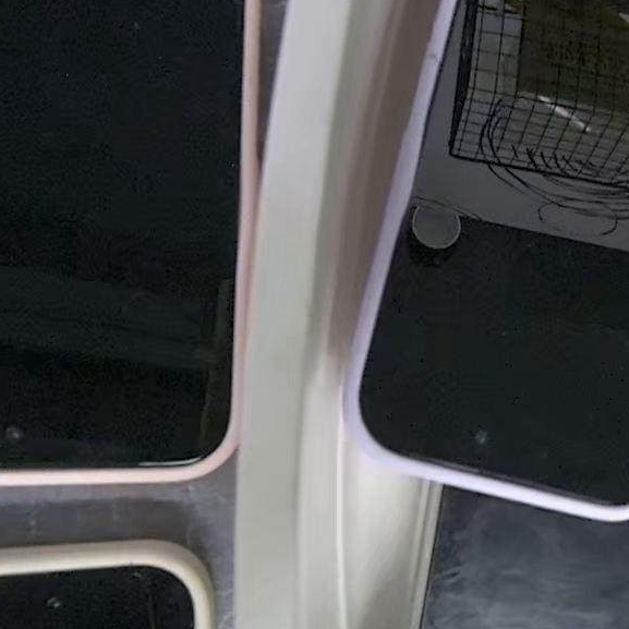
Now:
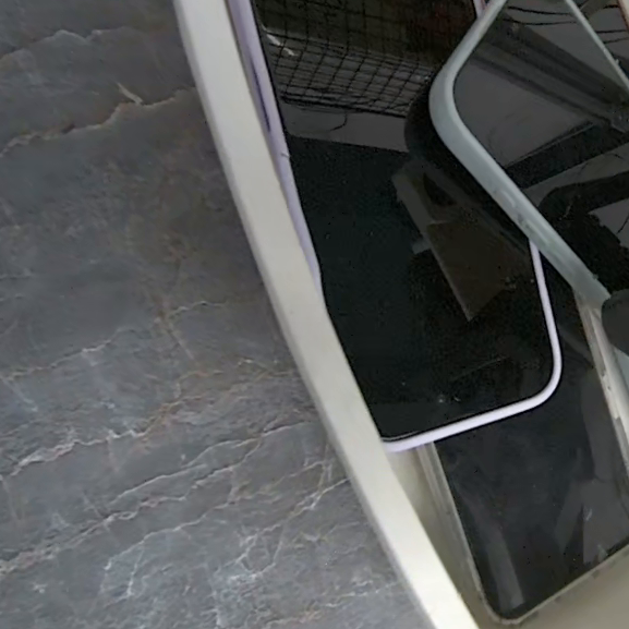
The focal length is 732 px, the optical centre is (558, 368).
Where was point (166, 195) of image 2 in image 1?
hidden
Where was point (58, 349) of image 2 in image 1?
hidden
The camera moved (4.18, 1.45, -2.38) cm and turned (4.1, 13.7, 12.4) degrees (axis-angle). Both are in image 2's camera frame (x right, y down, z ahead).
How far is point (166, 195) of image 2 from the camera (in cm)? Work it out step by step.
In image 1: hidden, so can't triangulate
Depth ≈ 21.2 cm
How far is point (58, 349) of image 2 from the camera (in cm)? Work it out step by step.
In image 1: hidden, so can't triangulate
Depth ≈ 19.4 cm
